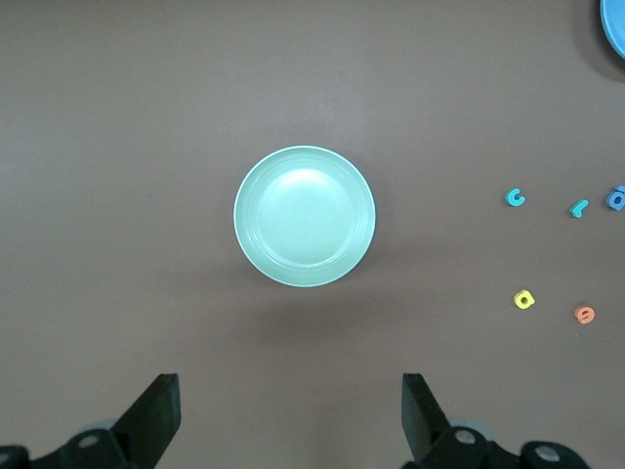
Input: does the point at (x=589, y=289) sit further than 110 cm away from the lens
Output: No
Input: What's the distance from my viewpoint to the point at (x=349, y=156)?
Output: Roughly 54.1 cm
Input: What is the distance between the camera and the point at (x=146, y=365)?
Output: Roughly 58.9 cm
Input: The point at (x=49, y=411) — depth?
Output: Roughly 60.2 cm
